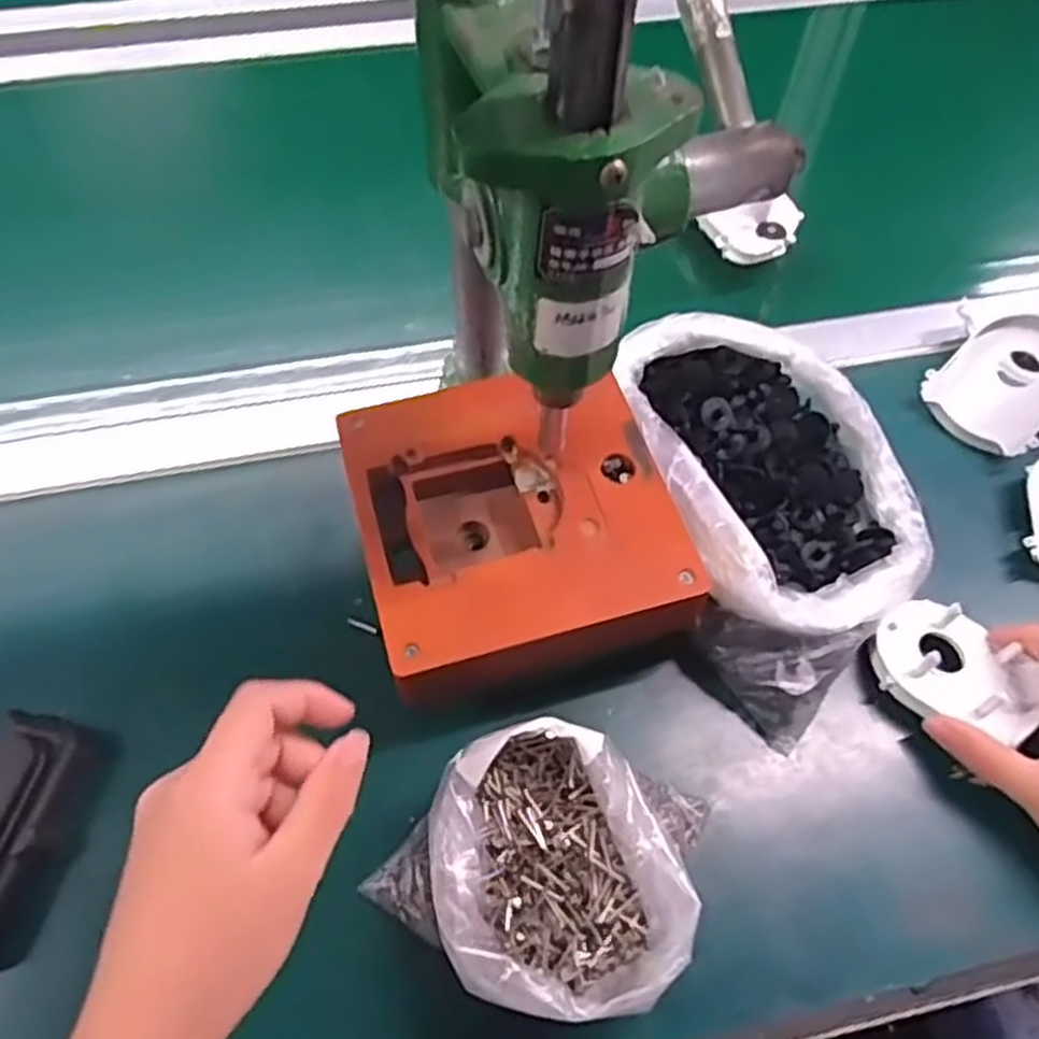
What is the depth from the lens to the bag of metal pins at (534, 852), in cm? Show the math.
Edge pixels: (439, 784), (689, 964)
Real size across the line of sight ≈ 13.2 cm
Apparent size = sqrt((689 - 439)^2 + (964 - 784)^2) = 308 px
Focal length ≈ 810 px
Depth = focal length * real size / apparent size = 810 * 13.2 / 308 = 34.7 cm
